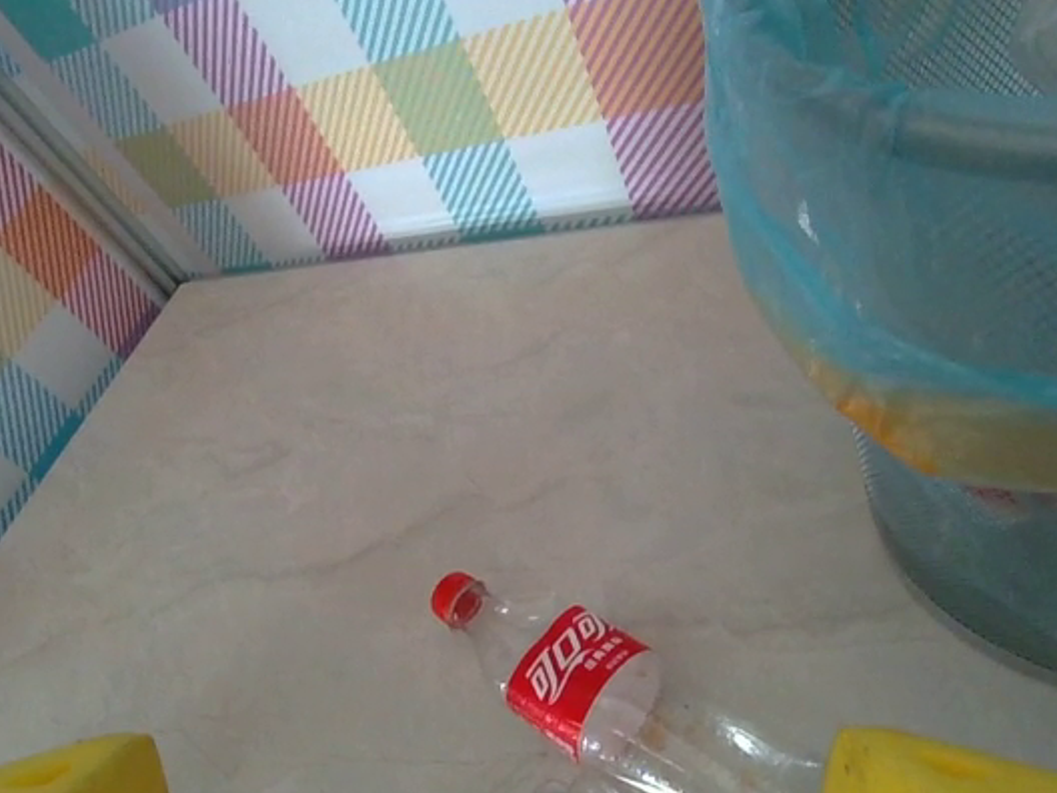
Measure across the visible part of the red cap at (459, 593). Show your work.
Actual span ≈ 3.0 cm
Endpoints: (440, 620), (473, 577)
Span in pixels = sqrt((473 - 440)^2 + (620 - 577)^2) = 54 px
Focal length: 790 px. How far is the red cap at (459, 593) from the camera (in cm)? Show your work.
Distance from the camera = focal length * actual span / span in pixels = 790 * 3.0 / 54 = 43.9 cm
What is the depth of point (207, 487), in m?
0.68
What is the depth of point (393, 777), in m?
0.44
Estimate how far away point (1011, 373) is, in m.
0.18
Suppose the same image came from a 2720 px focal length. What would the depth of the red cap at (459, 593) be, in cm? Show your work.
Distance from the camera = focal length * actual span / span in pixels = 2720 * 3.0 / 54 = 151.1 cm
